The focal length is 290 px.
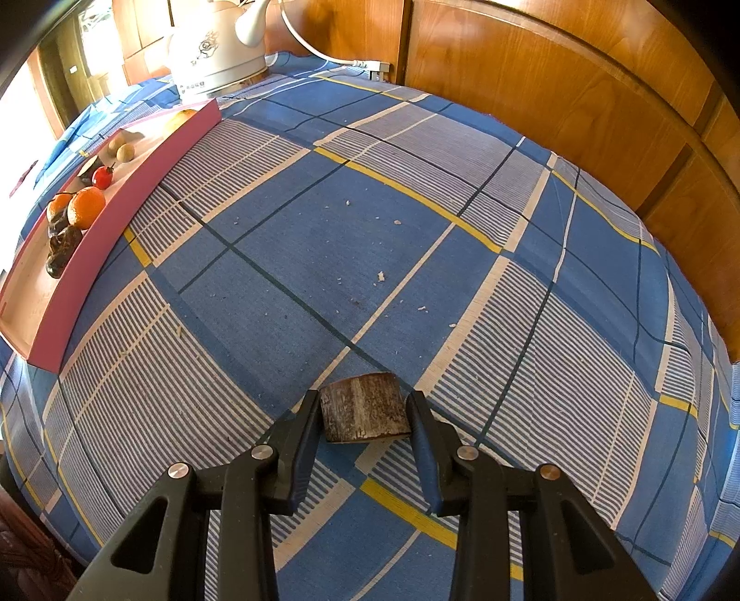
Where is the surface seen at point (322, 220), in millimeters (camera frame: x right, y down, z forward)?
(-26, -64, 169)

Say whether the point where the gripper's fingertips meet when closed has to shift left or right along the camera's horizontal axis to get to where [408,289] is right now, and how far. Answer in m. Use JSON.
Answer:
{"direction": "right", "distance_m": 0.023}

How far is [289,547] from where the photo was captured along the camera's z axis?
0.301 ft

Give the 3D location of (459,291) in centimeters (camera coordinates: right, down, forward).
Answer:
(5.3, -1.8, 15.2)

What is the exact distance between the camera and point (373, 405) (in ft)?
0.329

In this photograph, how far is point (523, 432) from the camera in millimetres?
120

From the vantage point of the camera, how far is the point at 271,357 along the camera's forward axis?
13.1 cm

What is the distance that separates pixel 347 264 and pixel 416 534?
0.464 feet

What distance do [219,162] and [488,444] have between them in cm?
28.1

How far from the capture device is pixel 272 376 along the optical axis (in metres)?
0.127

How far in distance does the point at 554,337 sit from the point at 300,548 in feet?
0.576

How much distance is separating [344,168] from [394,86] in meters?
0.222

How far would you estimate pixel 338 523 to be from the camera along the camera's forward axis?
3.91 inches

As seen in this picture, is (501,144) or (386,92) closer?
(501,144)

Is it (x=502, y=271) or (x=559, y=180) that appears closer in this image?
(x=502, y=271)

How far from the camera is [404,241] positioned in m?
0.165

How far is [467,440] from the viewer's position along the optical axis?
0.387ft

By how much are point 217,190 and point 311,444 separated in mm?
191

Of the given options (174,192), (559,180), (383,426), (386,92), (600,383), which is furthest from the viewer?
(386,92)

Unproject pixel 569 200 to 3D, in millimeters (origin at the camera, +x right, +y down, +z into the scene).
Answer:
(196, -117, 201)

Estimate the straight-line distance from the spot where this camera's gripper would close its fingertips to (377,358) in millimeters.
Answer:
21

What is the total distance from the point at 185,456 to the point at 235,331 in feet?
0.226

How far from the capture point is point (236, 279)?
14.7 centimetres

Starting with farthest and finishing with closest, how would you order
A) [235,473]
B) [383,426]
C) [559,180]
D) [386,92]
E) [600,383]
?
[386,92] > [559,180] > [600,383] > [383,426] > [235,473]

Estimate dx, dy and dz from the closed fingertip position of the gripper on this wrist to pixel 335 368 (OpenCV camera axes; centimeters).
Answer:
(-1.5, -1.5, 0.1)

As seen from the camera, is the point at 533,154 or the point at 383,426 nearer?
the point at 383,426

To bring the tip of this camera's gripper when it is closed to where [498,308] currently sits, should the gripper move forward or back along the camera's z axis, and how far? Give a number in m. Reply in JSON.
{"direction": "forward", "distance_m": 0.019}
